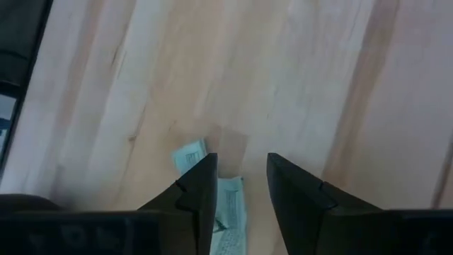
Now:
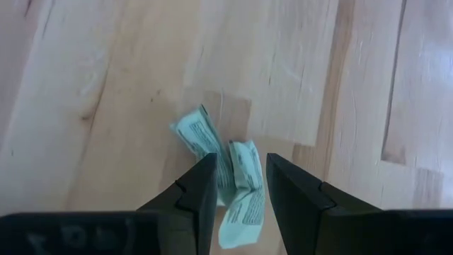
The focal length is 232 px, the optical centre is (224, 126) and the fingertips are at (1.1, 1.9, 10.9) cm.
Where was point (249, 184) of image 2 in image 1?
[219, 224]
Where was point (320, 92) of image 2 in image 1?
[329, 130]
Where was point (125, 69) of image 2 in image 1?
[157, 102]
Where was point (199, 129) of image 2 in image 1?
[196, 158]
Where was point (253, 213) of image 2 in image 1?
[225, 251]
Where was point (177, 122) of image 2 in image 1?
[178, 149]
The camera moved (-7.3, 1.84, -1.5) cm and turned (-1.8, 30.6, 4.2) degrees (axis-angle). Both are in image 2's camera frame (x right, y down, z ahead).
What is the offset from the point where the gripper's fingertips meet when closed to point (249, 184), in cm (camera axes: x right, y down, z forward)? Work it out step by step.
Match in image 1: (219, 224)
Lens distortion: small
Corrected for the turn = (219, 224) rotated by (1.8, -30.6, -4.2) degrees = (90, 236)
Shift in x = 90 - 249 = -159 px
Pixels from centre = 90 - 224 = -134 px
Depth = (focal length × move right - pixels from centre × move ahead) / shift = (232 × (-7.3) - (-134) × (-1.5)) / (-159) = (-1693.6 - 201) / (-159) = -1894.6 / (-159) = 11.9 cm
Right of the camera = (x - centre x) × depth / focal length = (249 - 224) × 11.9 / 232 = 1.3 cm
Down from the camera = (y - centre y) × depth / focal length = (184 - 126) × 11.9 / 232 = 3.0 cm
From the fingertips = (right, down, depth) - fingertips = (1.3, 3.0, 11.9) - (1.1, 1.9, 10.9) = (0.2, 1.1, 1.0) cm
Between the fingers? maybe
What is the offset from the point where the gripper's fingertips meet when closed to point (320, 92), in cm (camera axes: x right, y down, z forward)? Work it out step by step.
Match in image 1: (329, 130)
Lens distortion: small
Corrected for the turn = (329, 130) rotated by (1.8, -30.6, -4.2) degrees = (198, 120)
Shift in x = 198 - 320 = -122 px
Pixels from centre = 198 - 224 = -26 px
Depth = (focal length × move right - pixels from centre × move ahead) / shift = (232 × (-7.3) - (-26) × (-1.5)) / (-122) = (-1693.6 - 39) / (-122) = -1732.6 / (-122) = 14.2 cm
Right of the camera = (x - centre x) × depth / focal length = (320 - 224) × 14.2 / 232 = 5.9 cm
Down from the camera = (y - centre y) × depth / focal length = (92 - 126) × 14.2 / 232 = -2.1 cm
From the fingertips = (right, down, depth) - fingertips = (5.9, -2.1, 14.2) - (1.1, 1.9, 10.9) = (4.8, -4.0, 3.3) cm
Between the fingers? no
